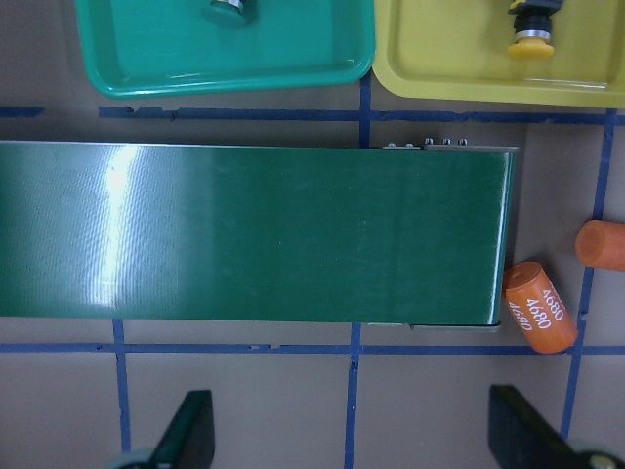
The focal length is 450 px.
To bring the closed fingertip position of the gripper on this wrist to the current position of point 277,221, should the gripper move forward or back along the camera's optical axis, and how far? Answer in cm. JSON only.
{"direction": "forward", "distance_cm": 21.5}

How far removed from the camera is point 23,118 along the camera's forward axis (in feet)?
1.393

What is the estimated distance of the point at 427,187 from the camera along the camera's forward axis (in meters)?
0.370

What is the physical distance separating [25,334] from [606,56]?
2.075ft

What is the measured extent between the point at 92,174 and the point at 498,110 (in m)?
0.365

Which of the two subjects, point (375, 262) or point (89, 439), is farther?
point (89, 439)

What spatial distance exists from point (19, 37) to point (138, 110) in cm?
12.3

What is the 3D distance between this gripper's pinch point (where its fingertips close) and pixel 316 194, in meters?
0.229

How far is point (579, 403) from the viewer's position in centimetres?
49.5

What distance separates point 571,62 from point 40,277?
51.0cm

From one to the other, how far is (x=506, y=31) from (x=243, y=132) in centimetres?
25.8

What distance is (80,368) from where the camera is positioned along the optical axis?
1.568ft

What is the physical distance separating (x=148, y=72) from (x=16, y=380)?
0.352 m

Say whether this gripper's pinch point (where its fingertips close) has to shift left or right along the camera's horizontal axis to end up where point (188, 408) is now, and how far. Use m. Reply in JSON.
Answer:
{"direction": "left", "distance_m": 0.048}

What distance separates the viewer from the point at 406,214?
375mm

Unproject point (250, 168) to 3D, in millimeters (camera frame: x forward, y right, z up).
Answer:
(367, -52, 53)

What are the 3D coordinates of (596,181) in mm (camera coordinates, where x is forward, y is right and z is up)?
(445, 277, 52)

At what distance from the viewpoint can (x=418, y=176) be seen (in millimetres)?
369

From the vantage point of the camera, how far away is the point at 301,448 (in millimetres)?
501

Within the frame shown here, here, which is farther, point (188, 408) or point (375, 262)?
point (375, 262)

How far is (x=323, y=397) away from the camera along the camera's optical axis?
1.602 feet

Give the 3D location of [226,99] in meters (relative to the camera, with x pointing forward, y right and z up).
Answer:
(0.423, -0.082, 0.126)

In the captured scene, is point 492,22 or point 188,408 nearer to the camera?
point 188,408

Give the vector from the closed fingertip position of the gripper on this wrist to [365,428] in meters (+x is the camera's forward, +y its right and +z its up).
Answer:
(0.336, 0.044, -0.154)

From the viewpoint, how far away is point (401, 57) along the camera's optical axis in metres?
0.415

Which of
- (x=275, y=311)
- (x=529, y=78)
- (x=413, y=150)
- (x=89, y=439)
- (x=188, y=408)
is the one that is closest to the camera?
(x=188, y=408)

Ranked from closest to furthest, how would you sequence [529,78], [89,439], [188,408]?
[188,408] < [529,78] < [89,439]
